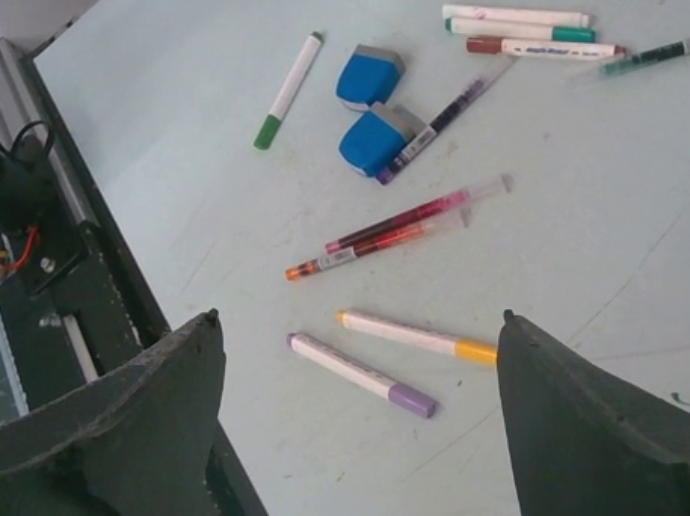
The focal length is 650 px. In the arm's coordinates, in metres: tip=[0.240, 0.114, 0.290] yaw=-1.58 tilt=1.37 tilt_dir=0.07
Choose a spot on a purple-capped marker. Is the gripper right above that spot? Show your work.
Purple-capped marker: at (372, 380)
Spot straight below the gripper: (537, 478)
Error right in the picture: about -0.102 m
Error up in the picture: about 0.067 m
Picture right, in the arm's axes = (cos(yaw), sin(yaw)) = (cos(-1.58), sin(-1.58)) = (-0.009, -1.000)
Picture up, in the arm's axes = (-sin(yaw), cos(yaw)) = (1.000, -0.009)
Move = error right * picture right + error up * picture up = -0.102 * (-0.009, -1.000) + 0.067 * (1.000, -0.009) = (0.068, 0.101) m
Target = tip + move = (0.240, 0.114) + (0.068, 0.101) = (0.308, 0.215) m
Length of the move = sqrt(0.068^2 + 0.101^2) = 0.122 m
Lined up (within 0.02 m)? 0.122 >= 0.02, so no
